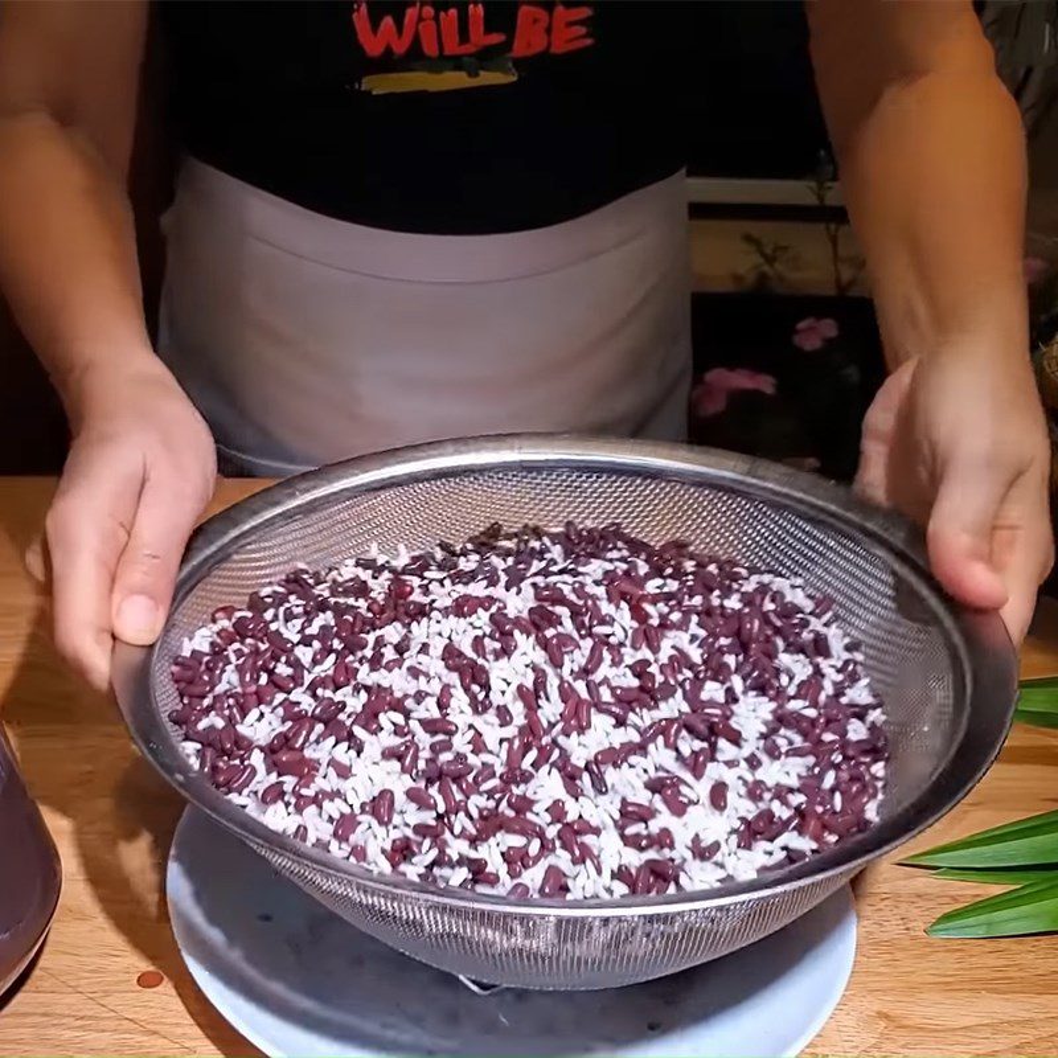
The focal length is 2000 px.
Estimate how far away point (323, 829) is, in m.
0.784
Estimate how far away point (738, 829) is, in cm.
79.1
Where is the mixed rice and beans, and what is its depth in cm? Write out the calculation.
Position in the image: (540, 714)
Edge pixels: (180, 698), (884, 730)
Span in the image = √((884 − 180)² + (730 − 698)²) = 705 px
Physical span ≈ 29.7 cm
Distance from the camera = focal length × physical span / span in the image = 2000 × 29.7 / 705 = 84.3 cm
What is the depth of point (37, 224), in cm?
95.9
